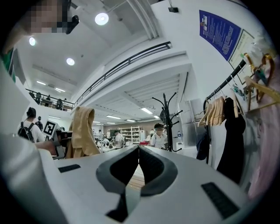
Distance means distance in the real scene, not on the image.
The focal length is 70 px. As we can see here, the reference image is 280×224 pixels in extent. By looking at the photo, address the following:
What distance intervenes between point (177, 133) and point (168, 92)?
5.719 feet

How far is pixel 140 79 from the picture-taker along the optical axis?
4.348 feet

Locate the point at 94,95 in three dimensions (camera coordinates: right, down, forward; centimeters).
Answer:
(-166.7, -64.3, 211.2)

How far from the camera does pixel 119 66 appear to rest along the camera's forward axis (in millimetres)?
2089

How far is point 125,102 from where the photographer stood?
10.214ft

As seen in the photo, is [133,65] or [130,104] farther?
[130,104]

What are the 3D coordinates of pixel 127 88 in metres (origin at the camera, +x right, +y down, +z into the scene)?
(-0.328, -0.619, 1.596)

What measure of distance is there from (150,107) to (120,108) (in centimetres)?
172.5

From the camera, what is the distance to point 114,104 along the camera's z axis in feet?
10.385

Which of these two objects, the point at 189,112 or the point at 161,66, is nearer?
the point at 189,112

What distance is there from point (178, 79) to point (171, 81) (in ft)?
0.642

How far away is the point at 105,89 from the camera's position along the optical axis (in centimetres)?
180.2

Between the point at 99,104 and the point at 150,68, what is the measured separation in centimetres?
293.3

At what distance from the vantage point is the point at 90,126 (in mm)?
249

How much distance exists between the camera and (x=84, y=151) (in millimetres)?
181

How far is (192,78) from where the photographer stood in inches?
41.80

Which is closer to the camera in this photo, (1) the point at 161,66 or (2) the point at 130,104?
(1) the point at 161,66
